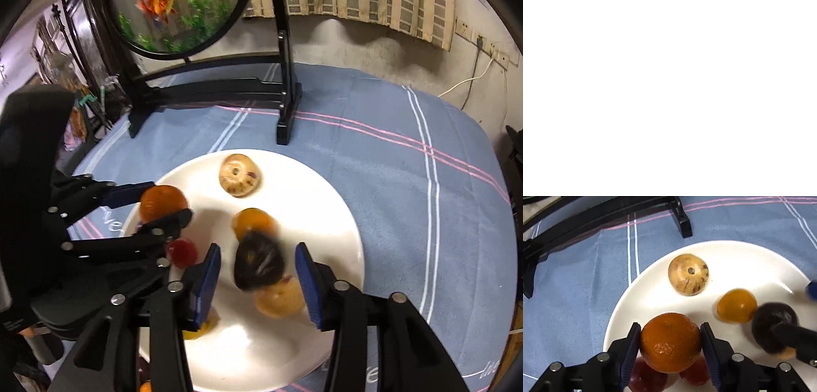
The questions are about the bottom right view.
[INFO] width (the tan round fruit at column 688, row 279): 4.5cm
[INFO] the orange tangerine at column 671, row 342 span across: 4.0cm
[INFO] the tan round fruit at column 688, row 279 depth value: 17.2cm
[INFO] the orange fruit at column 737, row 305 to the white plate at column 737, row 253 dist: 7.3cm
